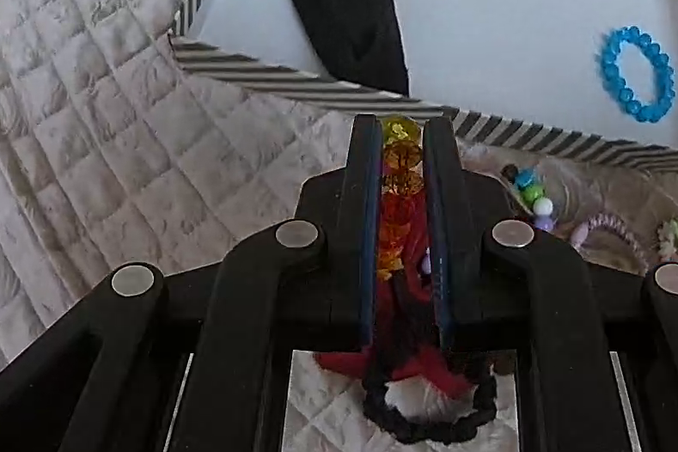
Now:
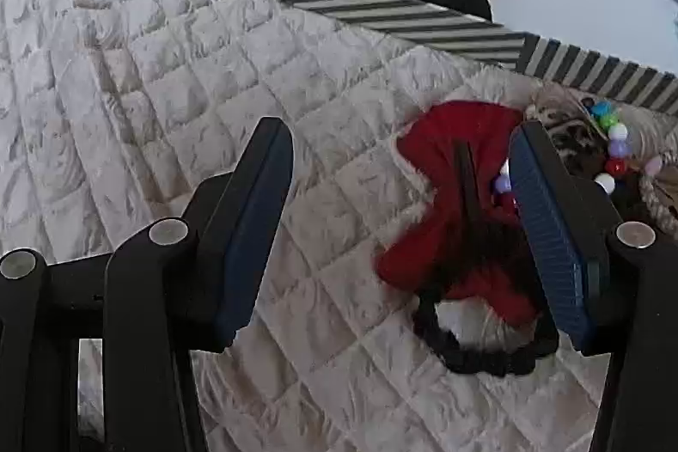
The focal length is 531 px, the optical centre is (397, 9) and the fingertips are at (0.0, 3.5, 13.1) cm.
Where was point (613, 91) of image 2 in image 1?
[536, 147]
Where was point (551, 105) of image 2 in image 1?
[471, 165]
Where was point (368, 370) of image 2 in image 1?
[323, 446]
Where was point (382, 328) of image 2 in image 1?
[330, 410]
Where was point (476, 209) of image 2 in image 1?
[406, 294]
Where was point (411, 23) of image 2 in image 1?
[323, 95]
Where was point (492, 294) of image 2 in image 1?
[429, 371]
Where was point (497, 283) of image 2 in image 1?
[433, 361]
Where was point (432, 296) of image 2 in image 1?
[378, 387]
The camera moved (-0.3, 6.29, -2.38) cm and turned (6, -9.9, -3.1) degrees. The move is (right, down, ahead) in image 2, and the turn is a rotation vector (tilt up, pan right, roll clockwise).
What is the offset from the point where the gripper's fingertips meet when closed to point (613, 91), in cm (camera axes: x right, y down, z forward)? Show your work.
In image 1: (536, 147)
Lens distortion: large, but it has little effect on this depth
Corrected for the turn = (536, 147) rotated by (-6, 9.9, 3.1) degrees = (637, 230)
Disparity in y = 230 - 91 = 139 px
Pixels from centre = 230 - 9 = 221 px
Depth = (focal length * move down - pixels from centre * move ahead) / disparity = (531 * 6.29 - 221 * (-2.38)) / 139 = (3339.99 - (-525.98)) / 139 = 3865.97 / 139 = 27.8 cm
Right of the camera ≈ 12.2 cm
Down from the camera ≈ 4.6 cm
From the fingertips = (right, down, depth) - fingertips = (12.2, 4.6, 27.8) - (0.0, 3.5, 13.1) = (12.2, 1.1, 14.7) cm
Would the fingertips close on that exact spot? no
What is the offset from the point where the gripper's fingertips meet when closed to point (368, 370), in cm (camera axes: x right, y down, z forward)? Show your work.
In image 1: (323, 446)
Lens distortion: too large to triangulate
Estimated depth ≈ 18.4 cm
Right of the camera ≈ -1.2 cm
Down from the camera ≈ 15.1 cm
From the fingertips = (right, down, depth) - fingertips = (-1.2, 15.1, 18.4) - (0.0, 3.5, 13.1) = (-1.2, 11.6, 5.3) cm
Would the fingertips close on that exact spot? no
